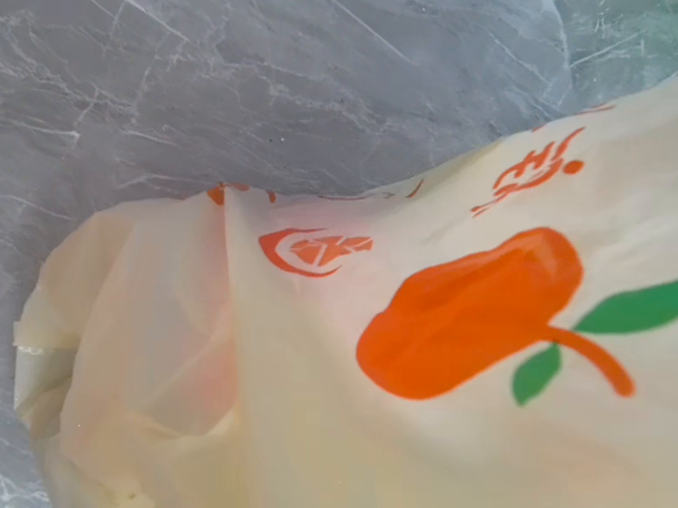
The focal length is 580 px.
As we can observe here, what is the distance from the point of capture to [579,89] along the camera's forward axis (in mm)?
386

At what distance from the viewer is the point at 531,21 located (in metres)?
0.38

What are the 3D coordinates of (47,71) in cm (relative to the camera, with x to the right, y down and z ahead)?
(-13.4, -7.7, 26.0)

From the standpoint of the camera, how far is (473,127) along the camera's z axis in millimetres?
352

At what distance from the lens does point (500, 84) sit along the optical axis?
0.36 m

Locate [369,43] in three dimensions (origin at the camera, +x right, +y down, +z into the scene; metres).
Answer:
(0.015, -0.108, 0.328)

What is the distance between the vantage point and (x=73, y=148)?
26.2 centimetres

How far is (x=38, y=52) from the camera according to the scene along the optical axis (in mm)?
259

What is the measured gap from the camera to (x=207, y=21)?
292 millimetres

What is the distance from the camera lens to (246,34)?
0.30 metres

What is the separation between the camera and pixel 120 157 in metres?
0.27

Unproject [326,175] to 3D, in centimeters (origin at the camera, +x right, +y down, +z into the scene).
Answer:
(-0.8, -3.8, 31.1)
